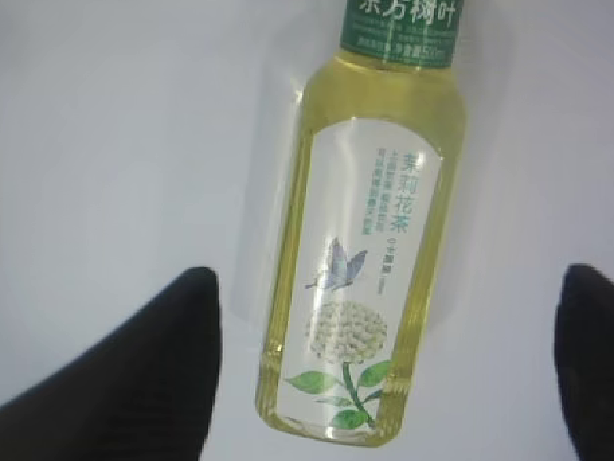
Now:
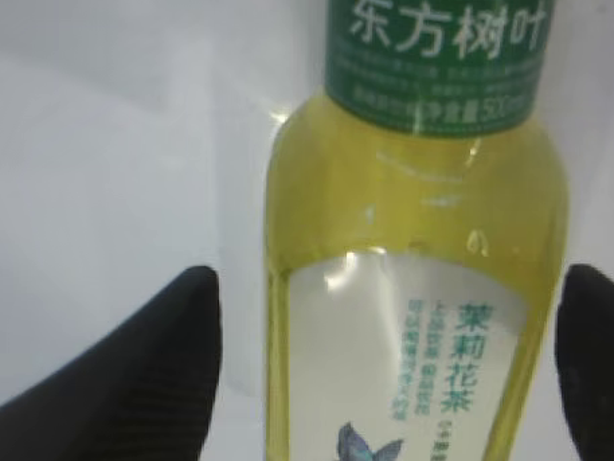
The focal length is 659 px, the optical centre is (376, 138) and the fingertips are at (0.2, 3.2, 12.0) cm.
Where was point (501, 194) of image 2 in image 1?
[430, 98]
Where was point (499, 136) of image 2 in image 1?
[430, 69]
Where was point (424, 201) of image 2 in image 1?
[389, 93]
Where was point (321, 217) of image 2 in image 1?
[335, 103]
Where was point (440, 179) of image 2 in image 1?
[398, 82]
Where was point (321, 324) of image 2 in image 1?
[328, 164]
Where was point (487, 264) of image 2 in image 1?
[422, 131]
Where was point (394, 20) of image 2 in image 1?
[382, 0]
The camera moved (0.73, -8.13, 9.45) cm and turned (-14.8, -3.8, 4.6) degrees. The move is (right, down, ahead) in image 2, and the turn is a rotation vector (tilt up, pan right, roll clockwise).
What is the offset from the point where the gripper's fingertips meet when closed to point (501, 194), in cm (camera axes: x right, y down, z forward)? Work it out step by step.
Match in image 1: (430, 98)
Lens distortion: small
With the camera's turn undone = (430, 98) rotated by (14.8, 3.8, -4.6) degrees = (468, -87)
Disparity in y = -87 − 194 = -281 px
Pixels from centre = -87 − 138 = -225 px
Depth = (focal length × move down − pixels from centre × move ahead) ÷ disparity = (659 × (-8.13) − (-225) × 9.45) ÷ (-281) = (-5357.67 − (-2126.25)) ÷ (-281) = -3231.42 ÷ (-281) = 11.5 cm
Right of the camera = (x − centre x) × depth ÷ focal length = (501 − 376) × 11.5 ÷ 659 = 2.2 cm
Down from the camera = (y − centre y) × depth ÷ focal length = (194 − 138) × 11.5 ÷ 659 = 1.0 cm
From the fingertips = (right, down, depth) − fingertips = (2.2, 1.0, 11.5) − (0.2, 3.2, 12.0) = (2.0, -2.2, -0.5) cm
Between the fingers? no
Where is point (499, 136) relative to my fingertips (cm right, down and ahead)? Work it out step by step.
Match in image 1: (430, 69)
Lens distortion: small
With the camera's turn undone = (430, 69) rotated by (14.8, 3.8, -4.6) degrees = (466, -120)
Disparity in y = -120 − 136 = -256 px
Pixels from centre = -120 − 138 = -258 px
Depth = (focal length × move down − pixels from centre × move ahead) ÷ disparity = (659 × (-8.13) − (-258) × 9.45) ÷ (-256) = (-5357.67 − (-2438.1)) ÷ (-256) = -2919.57 ÷ (-256) = 11.4 cm
Right of the camera = (x − centre x) × depth ÷ focal length = (499 − 376) × 11.4 ÷ 659 = 2.1 cm
Down from the camera = (y − centre y) × depth ÷ focal length = (136 − 138) × 11.4 ÷ 659 = 0.0 cm
From the fingertips = (right, down, depth) − fingertips = (2.1, 0.0, 11.4) − (0.2, 3.2, 12.0) = (1.9, -3.2, -0.6) cm
Between the fingers? no
